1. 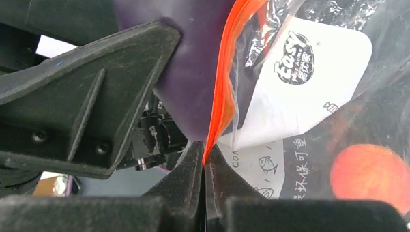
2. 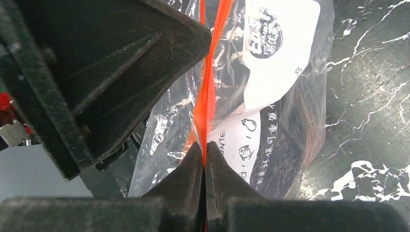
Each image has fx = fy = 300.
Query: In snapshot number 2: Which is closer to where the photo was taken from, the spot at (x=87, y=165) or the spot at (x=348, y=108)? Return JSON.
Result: {"answer": "spot at (x=87, y=165)"}
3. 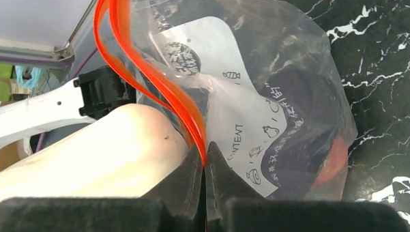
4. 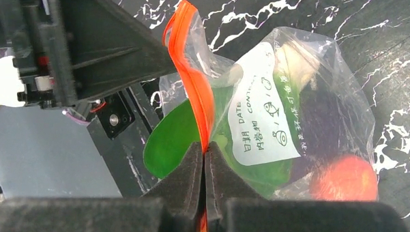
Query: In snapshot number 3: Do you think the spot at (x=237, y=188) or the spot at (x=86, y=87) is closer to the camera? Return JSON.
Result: {"answer": "spot at (x=237, y=188)"}
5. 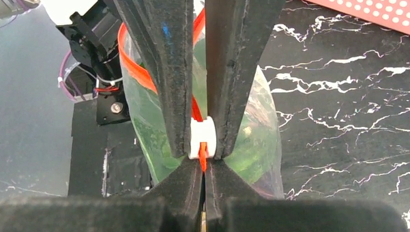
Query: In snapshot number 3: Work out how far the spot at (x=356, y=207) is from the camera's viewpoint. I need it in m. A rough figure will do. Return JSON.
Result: {"answer_m": 0.03}
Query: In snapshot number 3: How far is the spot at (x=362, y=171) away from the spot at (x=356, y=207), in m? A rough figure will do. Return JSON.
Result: {"answer_m": 0.36}
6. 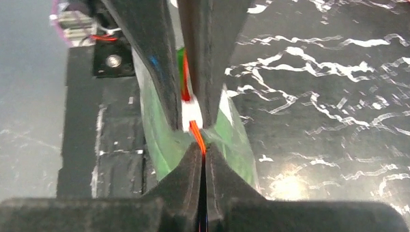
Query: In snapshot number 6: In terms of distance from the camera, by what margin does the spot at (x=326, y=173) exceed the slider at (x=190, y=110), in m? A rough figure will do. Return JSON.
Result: {"answer_m": 0.24}
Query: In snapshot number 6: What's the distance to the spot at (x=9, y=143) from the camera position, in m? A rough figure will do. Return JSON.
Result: {"answer_m": 0.43}
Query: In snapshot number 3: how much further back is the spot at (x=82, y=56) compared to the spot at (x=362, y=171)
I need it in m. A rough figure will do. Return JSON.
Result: {"answer_m": 0.39}
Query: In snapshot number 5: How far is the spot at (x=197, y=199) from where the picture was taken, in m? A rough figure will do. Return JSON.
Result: {"answer_m": 0.08}
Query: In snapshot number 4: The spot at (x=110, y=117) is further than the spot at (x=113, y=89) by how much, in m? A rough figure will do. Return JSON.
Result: {"answer_m": 0.34}
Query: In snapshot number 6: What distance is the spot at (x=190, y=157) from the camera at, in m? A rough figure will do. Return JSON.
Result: {"answer_m": 0.12}
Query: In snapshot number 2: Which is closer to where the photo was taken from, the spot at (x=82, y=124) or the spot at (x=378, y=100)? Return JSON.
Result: {"answer": "spot at (x=82, y=124)"}
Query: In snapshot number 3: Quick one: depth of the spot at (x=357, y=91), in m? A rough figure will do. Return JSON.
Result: {"answer_m": 0.35}
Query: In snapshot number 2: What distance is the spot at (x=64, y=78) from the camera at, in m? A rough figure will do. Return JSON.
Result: {"answer_m": 0.09}
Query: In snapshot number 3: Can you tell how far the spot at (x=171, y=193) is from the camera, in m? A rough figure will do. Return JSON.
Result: {"answer_m": 0.08}
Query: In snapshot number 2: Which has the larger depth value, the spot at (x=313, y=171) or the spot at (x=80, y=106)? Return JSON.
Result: {"answer": "spot at (x=313, y=171)"}
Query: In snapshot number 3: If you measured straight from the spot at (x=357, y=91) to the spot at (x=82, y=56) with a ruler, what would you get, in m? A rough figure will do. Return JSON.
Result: {"answer_m": 0.64}
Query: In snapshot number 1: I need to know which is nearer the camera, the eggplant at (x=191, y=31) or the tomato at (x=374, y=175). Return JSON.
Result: {"answer": "eggplant"}
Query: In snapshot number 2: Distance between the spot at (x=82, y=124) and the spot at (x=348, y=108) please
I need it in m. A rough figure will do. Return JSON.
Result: {"answer_m": 0.30}
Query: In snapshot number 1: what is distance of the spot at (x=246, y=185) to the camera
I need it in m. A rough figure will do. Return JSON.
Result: {"answer_m": 0.09}
